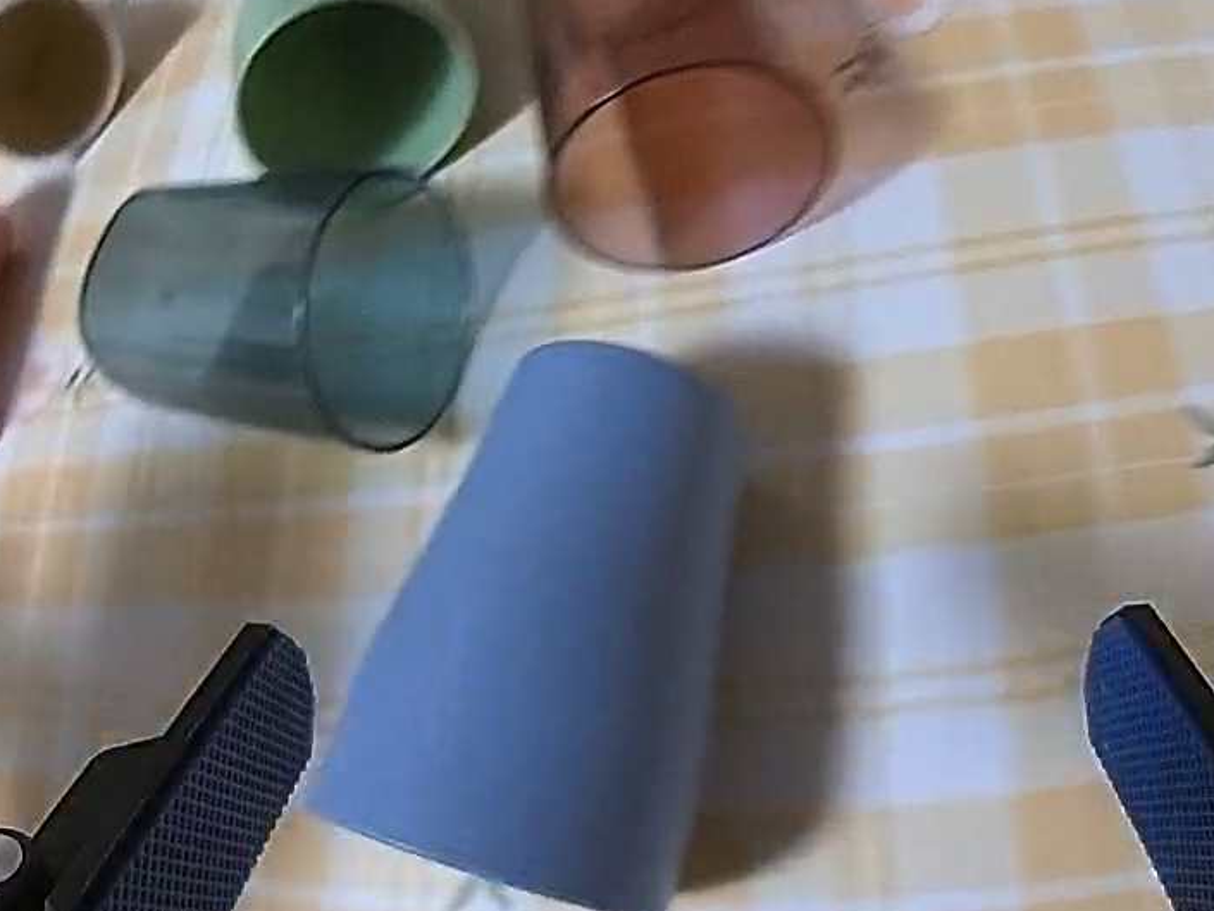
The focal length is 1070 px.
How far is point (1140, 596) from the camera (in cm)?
20.8
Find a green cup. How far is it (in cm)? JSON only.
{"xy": [357, 73], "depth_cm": 33.4}
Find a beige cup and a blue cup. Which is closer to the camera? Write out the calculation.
Beige cup: pixel (31, 50), depth ≈ 36.7 cm
Blue cup: pixel (519, 734), depth ≈ 16.8 cm
Comparison: 16.8 < 36.7
Closer to the camera: blue cup
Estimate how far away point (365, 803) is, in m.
0.161
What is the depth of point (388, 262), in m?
0.269
